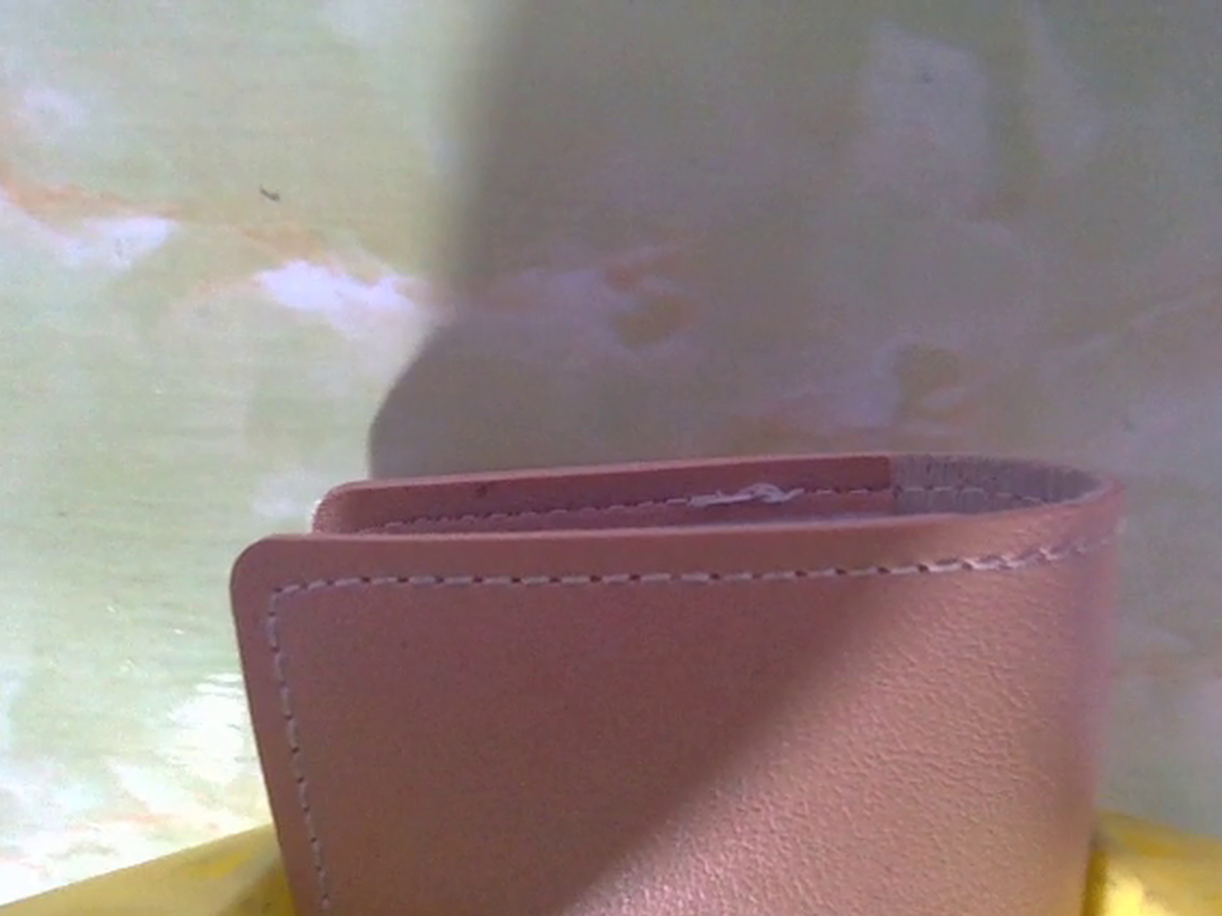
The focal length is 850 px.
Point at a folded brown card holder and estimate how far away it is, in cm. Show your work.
Pixel: (680, 741)
Edges: (259, 748), (1095, 748)
Apparent size = 1095 - 259 = 836 px
Real size ≈ 6.7 cm
Distance = focal length * real size / apparent size = 850 * 6.7 / 836 = 6.8 cm
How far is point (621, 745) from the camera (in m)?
0.063
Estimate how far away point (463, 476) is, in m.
0.085
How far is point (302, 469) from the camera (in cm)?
8.7
